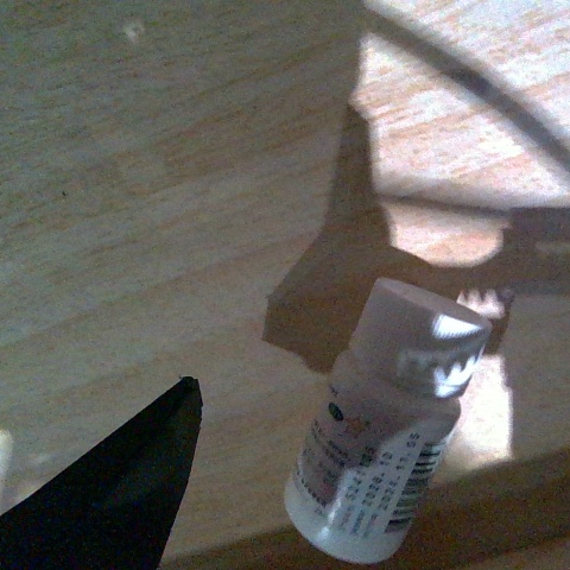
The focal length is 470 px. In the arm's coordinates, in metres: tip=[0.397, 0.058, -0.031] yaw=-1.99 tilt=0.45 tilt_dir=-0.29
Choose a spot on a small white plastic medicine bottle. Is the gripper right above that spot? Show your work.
Small white plastic medicine bottle: at (381, 451)
Where the gripper would land: (388, 396)
Gap right in the picture ≈ -0.001 m
Gap up in the picture ≈ -0.007 m
Picture right, in the arm's axes = (cos(yaw), sin(yaw)) = (cos(-1.99), sin(-1.99)) = (-0.407, -0.913)
Picture up, in the arm's axes = (-sin(yaw), cos(yaw)) = (0.913, -0.407)
Move = gap right × picture right + gap up × picture up = -0.001 × (-0.407, -0.913) + (-0.007) × (0.913, -0.407) = (-0.006, 0.004) m
Goal = tip + move = (0.397, 0.058) + (-0.006, 0.004) = (0.391, 0.062) m
Length of the move = √((-0.006)² + 0.004²) = 0.007 m
Lined up (within 0.02 m)? 0.007 < 0.02, so yes
